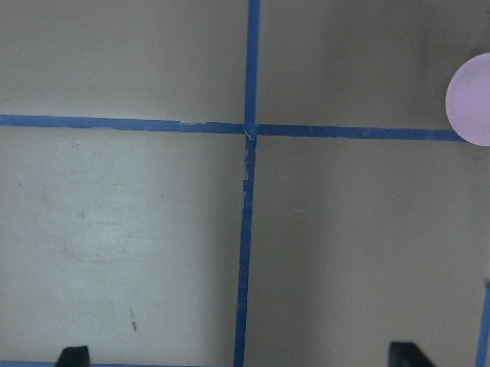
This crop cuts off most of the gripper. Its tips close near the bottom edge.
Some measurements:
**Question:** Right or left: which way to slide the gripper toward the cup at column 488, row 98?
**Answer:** To reach the cup at column 488, row 98, the hand has to go right.

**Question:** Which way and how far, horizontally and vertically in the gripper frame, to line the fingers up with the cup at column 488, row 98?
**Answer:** In gripper coordinates, pointing the fingers straight at the cup at column 488, row 98 calls for a shift of 0.206 metres to the right and 0.095 metres up.

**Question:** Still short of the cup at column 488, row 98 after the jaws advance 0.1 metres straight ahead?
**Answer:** yes

